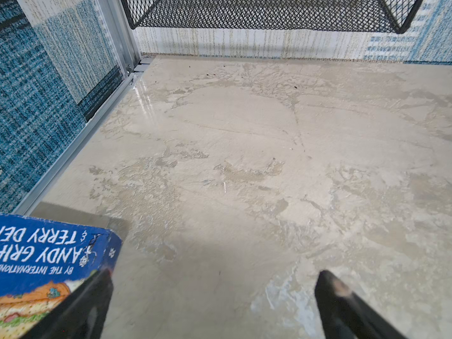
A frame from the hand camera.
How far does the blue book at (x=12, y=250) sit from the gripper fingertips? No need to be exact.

6 inches

